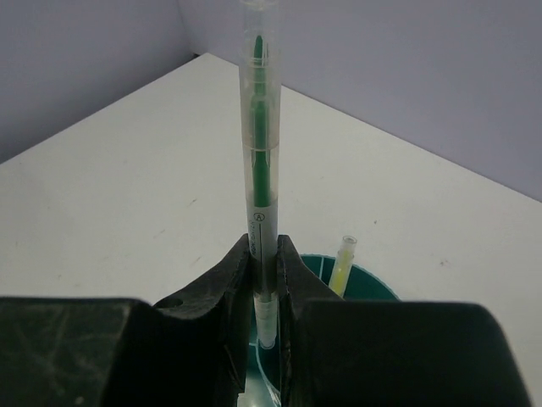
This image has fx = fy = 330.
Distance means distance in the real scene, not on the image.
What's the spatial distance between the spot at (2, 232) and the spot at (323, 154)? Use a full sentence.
The distance from the spot at (2, 232) to the spot at (323, 154) is 42.8 cm.
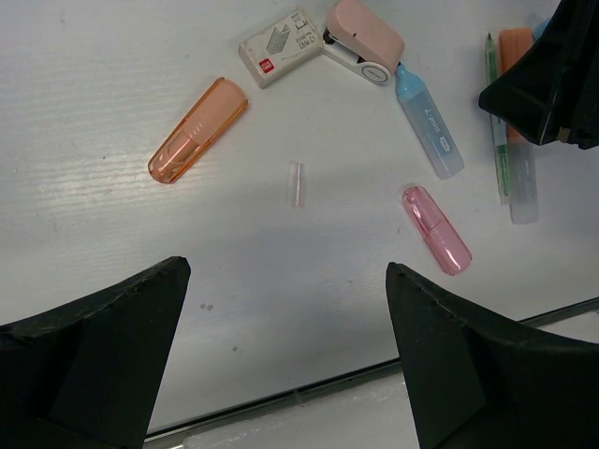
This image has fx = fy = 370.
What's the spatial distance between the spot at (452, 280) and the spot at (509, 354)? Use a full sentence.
The distance from the spot at (452, 280) to the spot at (509, 354) is 28.0 cm.
